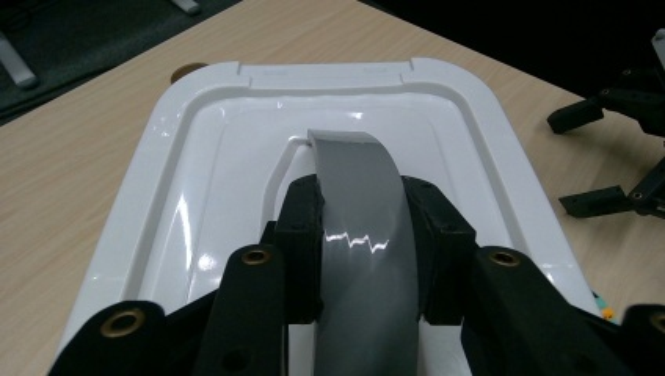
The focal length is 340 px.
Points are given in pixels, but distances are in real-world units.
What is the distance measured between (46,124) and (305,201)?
1.266 ft

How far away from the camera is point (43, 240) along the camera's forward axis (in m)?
0.272

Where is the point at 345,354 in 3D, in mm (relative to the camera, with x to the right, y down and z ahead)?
(3, 41, 82)

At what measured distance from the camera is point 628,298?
0.243m

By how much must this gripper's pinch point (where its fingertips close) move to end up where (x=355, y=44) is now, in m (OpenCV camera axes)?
(0.018, -0.184, 0.303)

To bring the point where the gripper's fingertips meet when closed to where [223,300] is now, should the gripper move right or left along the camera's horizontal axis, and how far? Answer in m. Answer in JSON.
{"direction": "left", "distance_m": 0.029}

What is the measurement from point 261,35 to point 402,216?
0.406m

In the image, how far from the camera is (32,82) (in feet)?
4.368

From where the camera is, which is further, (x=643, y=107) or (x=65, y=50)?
(x=65, y=50)

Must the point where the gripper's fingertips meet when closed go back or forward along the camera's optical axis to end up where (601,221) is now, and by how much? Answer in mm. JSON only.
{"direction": "forward", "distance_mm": 165}

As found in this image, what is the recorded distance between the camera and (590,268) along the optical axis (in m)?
0.256

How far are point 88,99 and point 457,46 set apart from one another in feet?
1.399

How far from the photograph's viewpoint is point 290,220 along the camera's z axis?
0.084 meters

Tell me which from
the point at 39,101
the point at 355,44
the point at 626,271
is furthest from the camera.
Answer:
the point at 39,101

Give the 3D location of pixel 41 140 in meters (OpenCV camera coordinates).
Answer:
(-0.288, -0.048, 0.333)

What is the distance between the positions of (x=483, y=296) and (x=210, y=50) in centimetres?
43.3

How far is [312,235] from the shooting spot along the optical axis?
7.9 centimetres

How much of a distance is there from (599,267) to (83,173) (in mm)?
441

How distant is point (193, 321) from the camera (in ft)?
0.226

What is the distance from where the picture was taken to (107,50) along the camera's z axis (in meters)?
1.483

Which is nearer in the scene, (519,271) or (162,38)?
(519,271)

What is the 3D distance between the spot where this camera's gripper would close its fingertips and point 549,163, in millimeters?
277

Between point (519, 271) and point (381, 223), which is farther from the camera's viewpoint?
point (381, 223)

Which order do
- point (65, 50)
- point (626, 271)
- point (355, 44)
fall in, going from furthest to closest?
point (65, 50) → point (355, 44) → point (626, 271)

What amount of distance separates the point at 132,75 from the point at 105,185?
15.5 centimetres

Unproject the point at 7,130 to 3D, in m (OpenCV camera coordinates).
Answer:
(-0.328, -0.058, 0.341)

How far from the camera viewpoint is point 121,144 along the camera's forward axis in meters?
0.329
